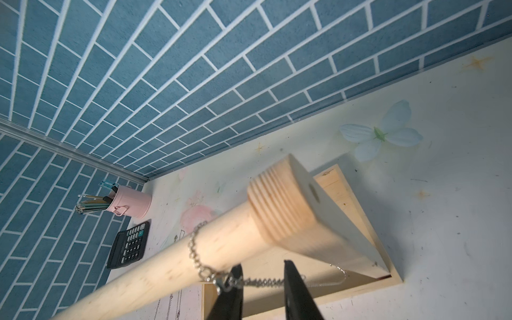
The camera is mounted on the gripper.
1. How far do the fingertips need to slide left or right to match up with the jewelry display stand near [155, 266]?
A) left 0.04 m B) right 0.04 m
A)
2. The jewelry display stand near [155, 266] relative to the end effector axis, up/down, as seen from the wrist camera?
Up 0.02 m
